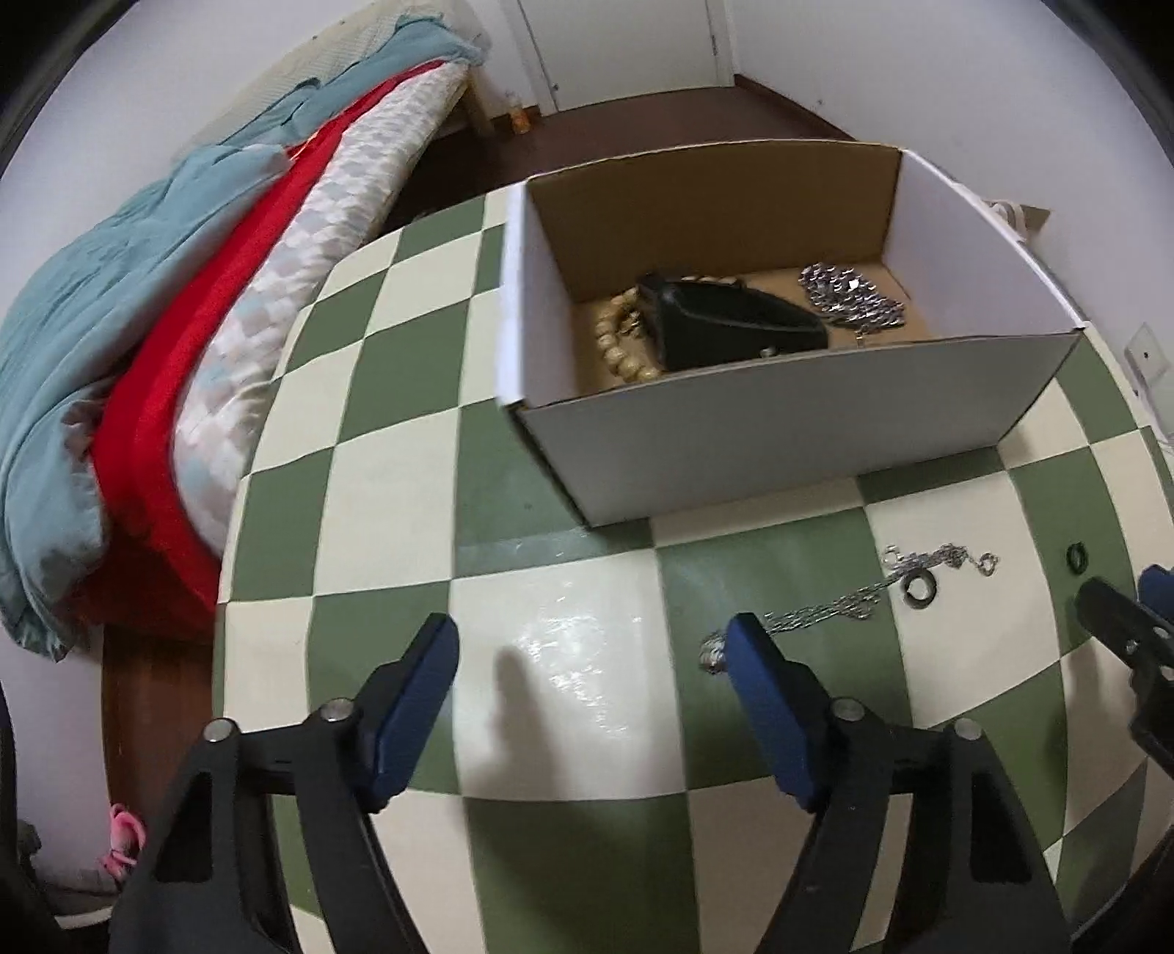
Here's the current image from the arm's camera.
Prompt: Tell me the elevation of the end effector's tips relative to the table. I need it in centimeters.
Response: 1.6 centimeters.

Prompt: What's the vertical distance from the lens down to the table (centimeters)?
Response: 14.5 centimeters.

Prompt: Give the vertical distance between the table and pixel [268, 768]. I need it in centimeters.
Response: 9.1 centimeters.

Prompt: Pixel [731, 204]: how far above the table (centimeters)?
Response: 4.3 centimeters.

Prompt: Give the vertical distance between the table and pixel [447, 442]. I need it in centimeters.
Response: 0.0 centimeters.

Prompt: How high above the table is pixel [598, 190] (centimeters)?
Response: 6.0 centimeters.

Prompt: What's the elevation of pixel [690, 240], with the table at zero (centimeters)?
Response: 2.6 centimeters.

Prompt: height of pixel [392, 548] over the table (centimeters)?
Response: 0.0 centimeters.

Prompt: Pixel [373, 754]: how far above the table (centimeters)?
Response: 8.1 centimeters.

